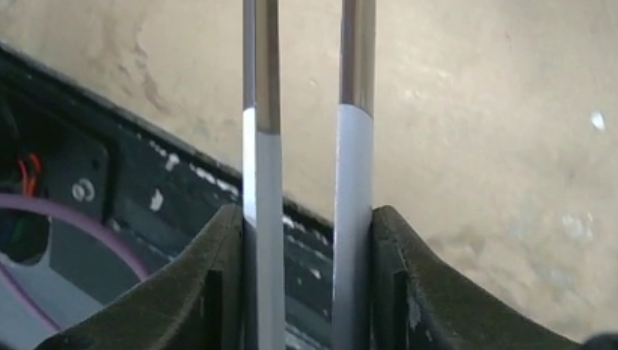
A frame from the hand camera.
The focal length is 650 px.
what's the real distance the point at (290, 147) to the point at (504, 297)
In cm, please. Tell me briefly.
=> About 12.2 centimetres apart.
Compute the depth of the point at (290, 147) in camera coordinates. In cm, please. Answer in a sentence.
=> It's about 32.2 centimetres away.
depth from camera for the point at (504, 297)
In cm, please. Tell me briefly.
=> Roughly 28.5 centimetres.
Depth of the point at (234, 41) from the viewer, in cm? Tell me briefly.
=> Maybe 31.9 centimetres.
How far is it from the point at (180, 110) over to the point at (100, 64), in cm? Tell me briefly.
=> Best guess: 6.2 centimetres.
